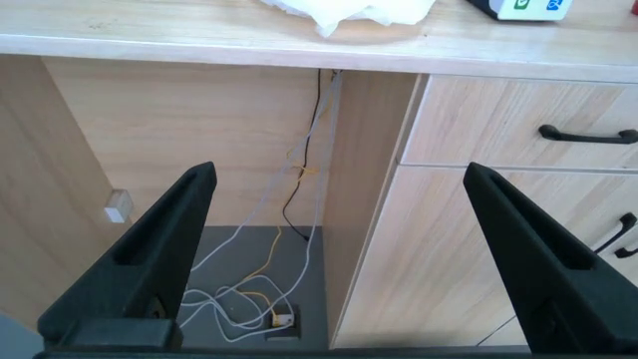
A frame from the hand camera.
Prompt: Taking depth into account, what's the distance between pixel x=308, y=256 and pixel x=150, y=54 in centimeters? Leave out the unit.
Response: 100.1

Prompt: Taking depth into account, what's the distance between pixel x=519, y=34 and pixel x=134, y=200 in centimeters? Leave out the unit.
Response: 121.4

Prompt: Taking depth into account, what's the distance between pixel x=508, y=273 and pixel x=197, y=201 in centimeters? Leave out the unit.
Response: 10.4

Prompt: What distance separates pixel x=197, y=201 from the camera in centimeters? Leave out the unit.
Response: 11.3

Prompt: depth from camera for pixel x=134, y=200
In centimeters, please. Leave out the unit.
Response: 117.1

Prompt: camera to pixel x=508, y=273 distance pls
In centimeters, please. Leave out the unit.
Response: 10.4

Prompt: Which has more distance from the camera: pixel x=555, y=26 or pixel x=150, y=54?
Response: pixel x=555, y=26

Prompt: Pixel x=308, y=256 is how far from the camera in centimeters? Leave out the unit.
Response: 122.1

